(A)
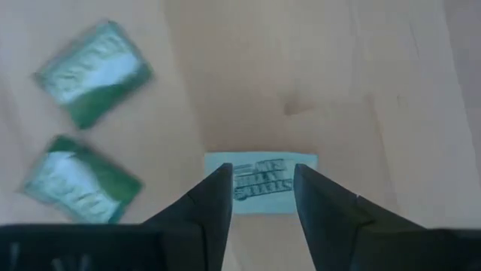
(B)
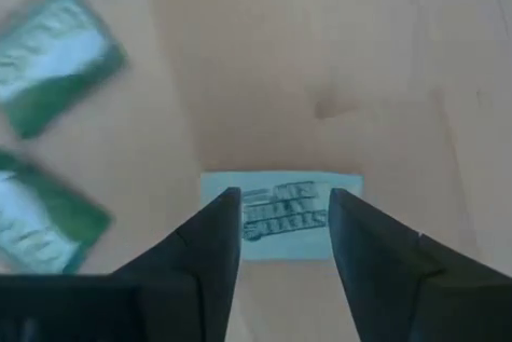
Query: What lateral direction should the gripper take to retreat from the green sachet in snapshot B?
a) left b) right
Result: b)
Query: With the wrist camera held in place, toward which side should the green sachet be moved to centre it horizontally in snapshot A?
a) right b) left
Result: a)
